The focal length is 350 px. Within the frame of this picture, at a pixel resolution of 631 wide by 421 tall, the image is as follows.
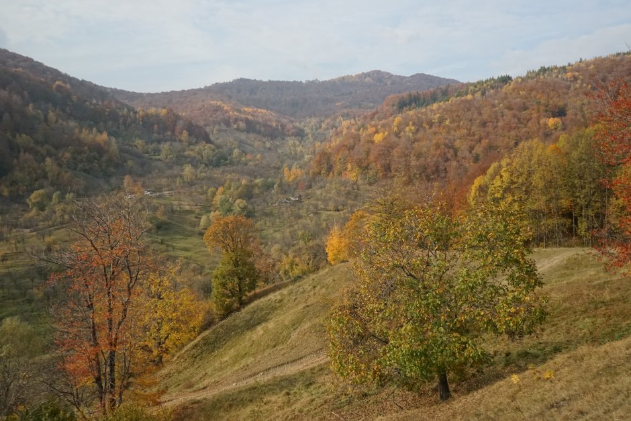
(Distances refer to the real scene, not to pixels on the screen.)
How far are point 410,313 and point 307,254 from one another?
61066mm

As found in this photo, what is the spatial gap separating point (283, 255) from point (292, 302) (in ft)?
113

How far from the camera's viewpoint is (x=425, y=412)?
1404cm

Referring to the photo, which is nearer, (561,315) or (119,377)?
(561,315)

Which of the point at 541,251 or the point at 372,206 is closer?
the point at 541,251

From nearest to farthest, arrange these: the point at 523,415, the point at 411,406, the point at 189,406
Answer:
the point at 523,415, the point at 411,406, the point at 189,406

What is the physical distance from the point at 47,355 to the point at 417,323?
48125 mm

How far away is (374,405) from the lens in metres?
17.7

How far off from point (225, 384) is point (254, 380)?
389 cm

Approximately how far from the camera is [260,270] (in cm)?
6053

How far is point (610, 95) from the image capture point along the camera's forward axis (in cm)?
1622

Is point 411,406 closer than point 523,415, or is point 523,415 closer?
point 523,415

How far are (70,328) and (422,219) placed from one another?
21.2m

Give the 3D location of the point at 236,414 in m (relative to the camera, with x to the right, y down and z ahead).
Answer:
(-5.05, 13.06, 22.48)

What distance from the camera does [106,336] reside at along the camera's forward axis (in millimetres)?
21594

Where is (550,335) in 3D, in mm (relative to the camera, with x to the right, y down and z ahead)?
(11567, 6156, 17328)

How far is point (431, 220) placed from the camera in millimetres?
14508

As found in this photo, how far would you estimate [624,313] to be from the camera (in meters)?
16.7

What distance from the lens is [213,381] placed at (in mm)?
31953

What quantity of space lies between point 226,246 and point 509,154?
64.7 m

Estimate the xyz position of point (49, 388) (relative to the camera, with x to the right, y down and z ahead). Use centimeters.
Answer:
(-1771, 1184, 2339)

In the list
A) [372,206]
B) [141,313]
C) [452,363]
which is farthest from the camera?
[372,206]

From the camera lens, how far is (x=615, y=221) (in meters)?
40.5
